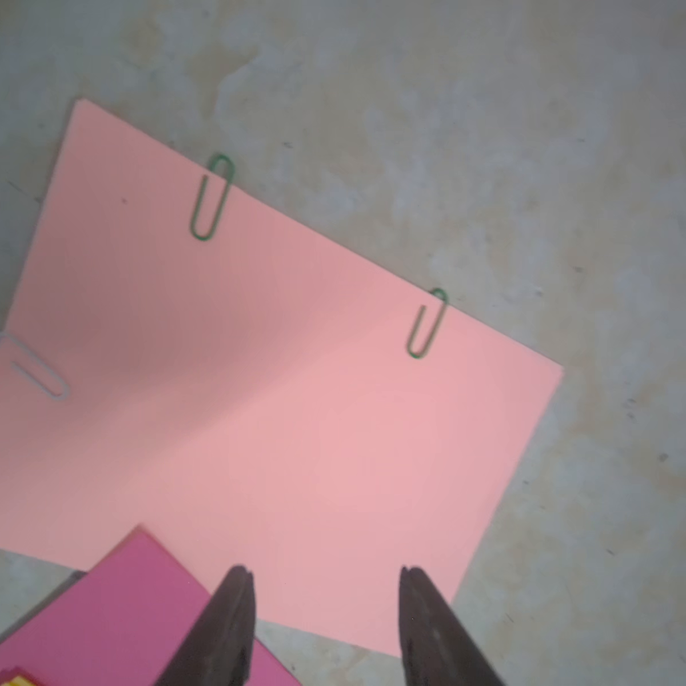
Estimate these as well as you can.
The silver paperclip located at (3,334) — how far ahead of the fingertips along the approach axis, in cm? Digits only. 5.6
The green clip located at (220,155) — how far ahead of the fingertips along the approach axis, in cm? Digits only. 8.4
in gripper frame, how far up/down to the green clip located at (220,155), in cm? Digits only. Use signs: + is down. -8.8
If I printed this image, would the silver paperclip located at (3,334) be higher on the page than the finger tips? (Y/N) Y.
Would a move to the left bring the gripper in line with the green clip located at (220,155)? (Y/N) Y.
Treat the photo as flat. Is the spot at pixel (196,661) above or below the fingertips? Below.
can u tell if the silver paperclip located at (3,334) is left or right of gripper left
